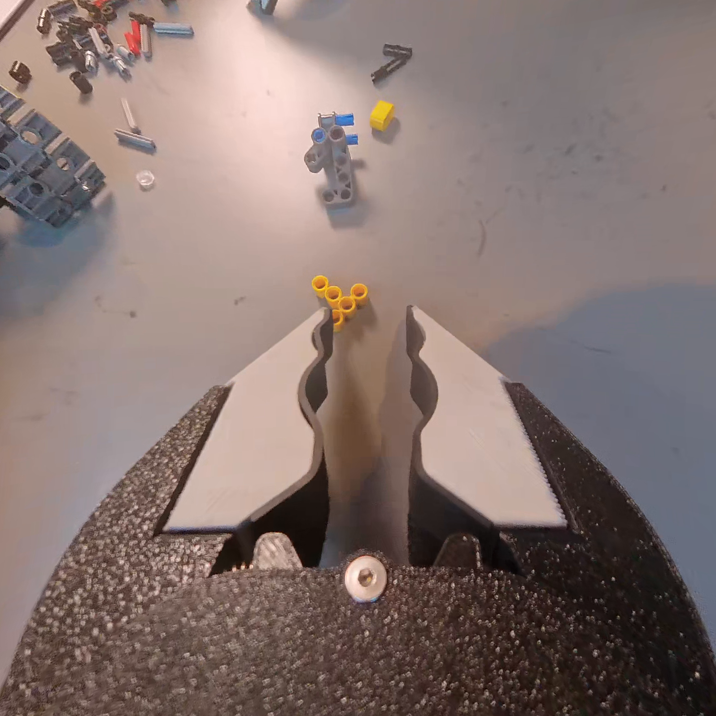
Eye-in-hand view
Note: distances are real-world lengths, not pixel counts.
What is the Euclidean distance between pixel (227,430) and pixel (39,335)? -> roughly 15.5 cm
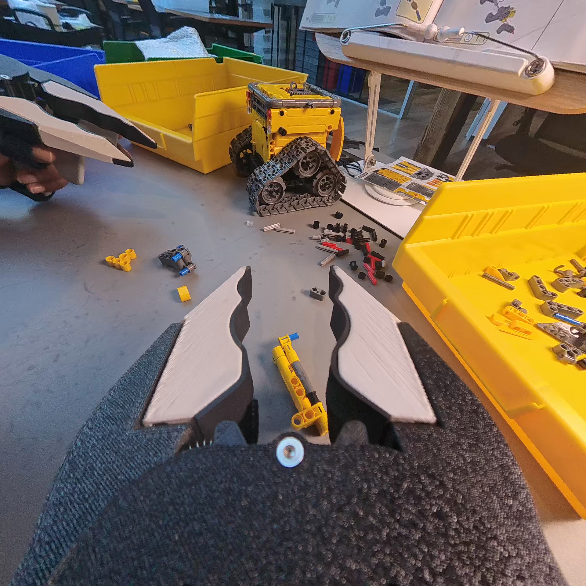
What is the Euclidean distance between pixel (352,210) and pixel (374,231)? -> roughly 5.9 cm
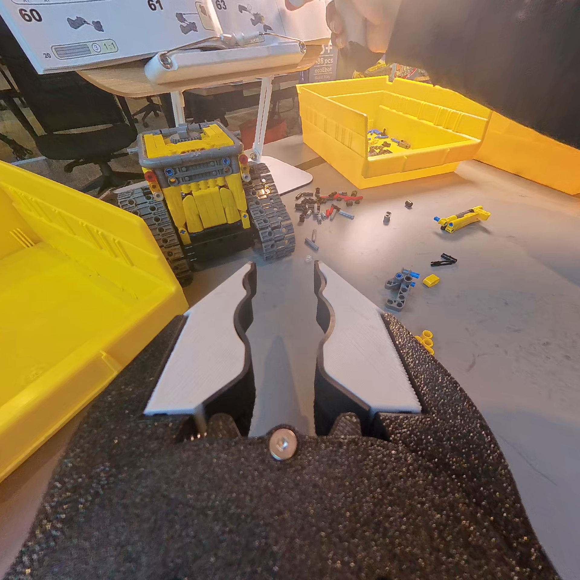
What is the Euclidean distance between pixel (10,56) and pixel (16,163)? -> roughly 162.4 cm
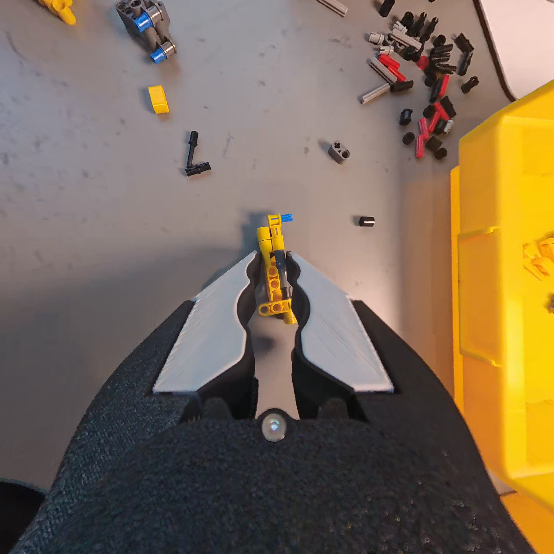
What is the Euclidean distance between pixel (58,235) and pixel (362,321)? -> roughly 18.1 cm
